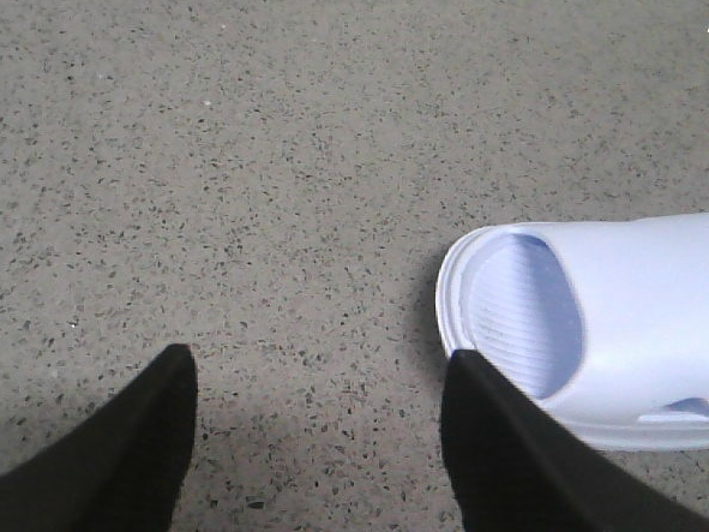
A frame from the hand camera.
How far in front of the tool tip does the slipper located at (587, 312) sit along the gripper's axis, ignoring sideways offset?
about 0.095 m
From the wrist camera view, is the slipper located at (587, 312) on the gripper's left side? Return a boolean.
false
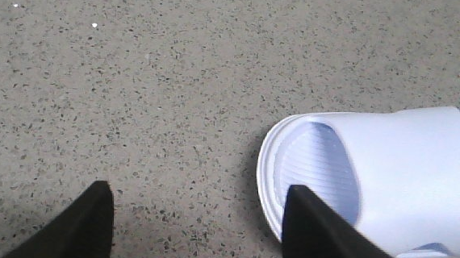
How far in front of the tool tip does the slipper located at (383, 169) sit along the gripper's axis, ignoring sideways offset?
about 0.088 m
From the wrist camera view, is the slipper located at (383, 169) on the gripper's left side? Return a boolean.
false
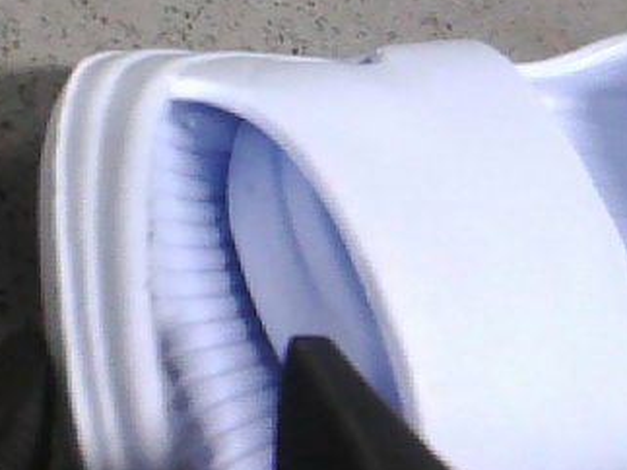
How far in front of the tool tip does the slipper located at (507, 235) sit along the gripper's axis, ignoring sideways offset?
about 0.042 m
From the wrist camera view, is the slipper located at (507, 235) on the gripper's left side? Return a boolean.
false
